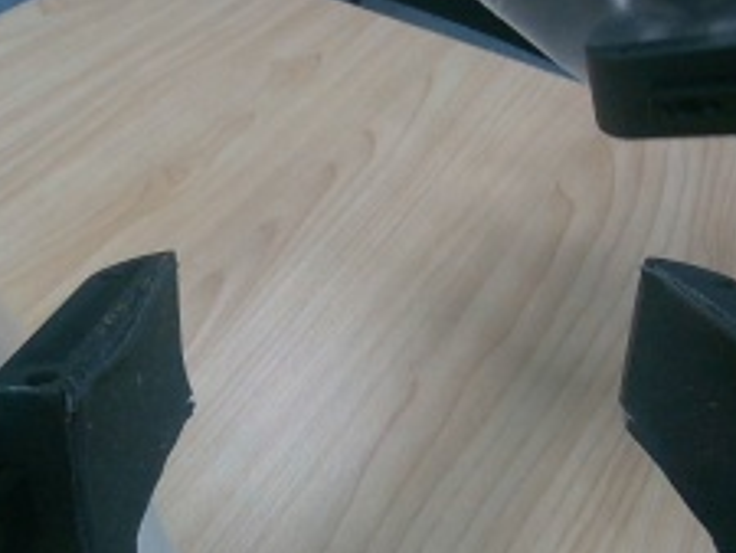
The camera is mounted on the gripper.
Could you estimate how far the spot at <403, 502> is from the camera? 23.1 cm
Which is nearest the camera out of the spot at <547, 34> and the spot at <495, 106>? the spot at <547, 34>
Would you say the spot at <351, 335> is behind the spot at <704, 315>, depth-wise, from the camera's view? yes
So how far away from us is the spot at <4, 466> in this picture? 6.8 cm
What distance is the spot at <122, 227> from the camera at? 31.0 cm
What is the distance between the spot at <704, 315> and the spot at <351, 335>, measured point to point? 19.5 cm
In the actual world, the spot at <403, 502> is how far from the spot at <122, 227>? 17.3 cm
What's the length of the vector from the spot at <4, 466> to the spot at <547, 34>? 16.2 cm
